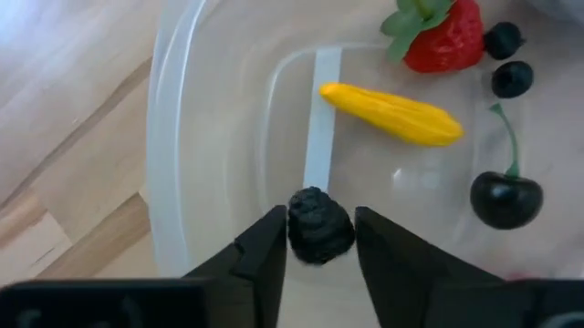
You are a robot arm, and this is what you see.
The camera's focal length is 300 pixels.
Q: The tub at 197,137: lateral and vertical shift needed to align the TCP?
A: Left 6.5 centimeters; up 1.4 centimeters
